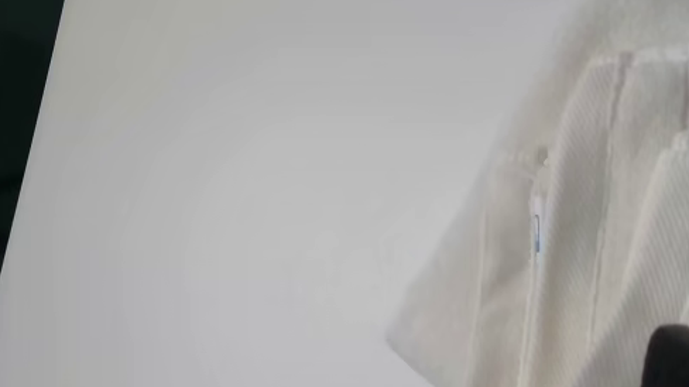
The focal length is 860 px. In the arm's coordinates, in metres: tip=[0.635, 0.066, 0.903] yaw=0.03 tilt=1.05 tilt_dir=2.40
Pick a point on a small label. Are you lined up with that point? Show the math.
Small label: pixel (537, 226)
Spot straight below the gripper: right of the picture
Gap right in the picture ≈ -0.073 m
Gap up in the picture ≈ 0.043 m
Picture right, in the arm's axes = (cos(yaw), sin(yaw)) = (cos(0.03), sin(0.03)) = (1.000, 0.030)
Picture up, in the arm's axes = (-sin(yaw), cos(yaw)) = (-0.030, 1.000)
Move = gap right × picture right + gap up × picture up = -0.073 × (1.000, 0.030) + 0.043 × (-0.030, 1.000) = (-0.074, 0.041) m
New position = tip + move = (0.635, 0.066) + (-0.074, 0.041) = (0.561, 0.107) m
Distance to move = √((-0.074)² + 0.041²) = 0.085 m
Lined up (within 0.02 m)? 0.085 ≥ 0.02, so no
